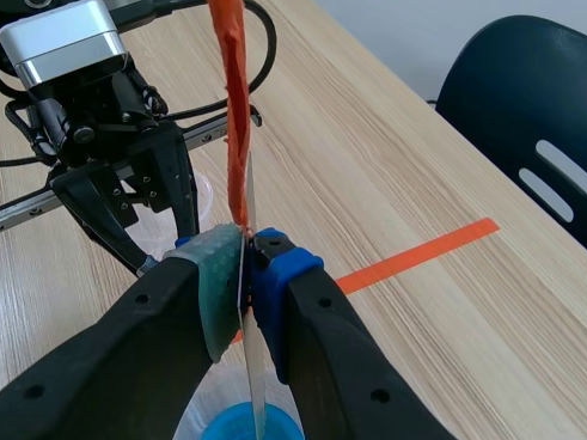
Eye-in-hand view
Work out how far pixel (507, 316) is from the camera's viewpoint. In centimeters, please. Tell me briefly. The camera is separated from pixel (507, 316) by 44.1 cm.
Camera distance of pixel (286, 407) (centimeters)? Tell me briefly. Pixel (286, 407) lies at roughly 38.5 cm from the camera.
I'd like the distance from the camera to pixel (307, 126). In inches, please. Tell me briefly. The distance between the lens and pixel (307, 126) is 24.4 in.
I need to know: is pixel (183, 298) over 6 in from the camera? no
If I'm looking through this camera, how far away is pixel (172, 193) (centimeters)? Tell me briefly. The distance from the camera to pixel (172, 193) is 24.2 cm.
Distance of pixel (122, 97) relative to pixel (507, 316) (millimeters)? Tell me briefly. Taking depth into account, pixel (507, 316) and pixel (122, 97) are 385 mm apart.
